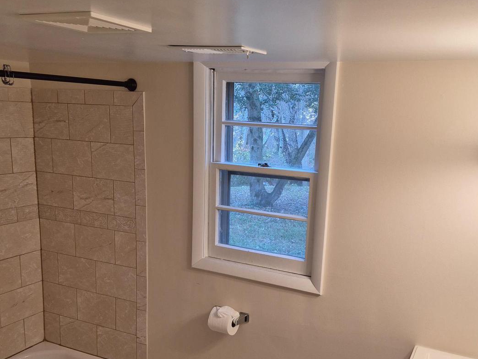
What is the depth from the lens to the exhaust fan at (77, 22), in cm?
141.3
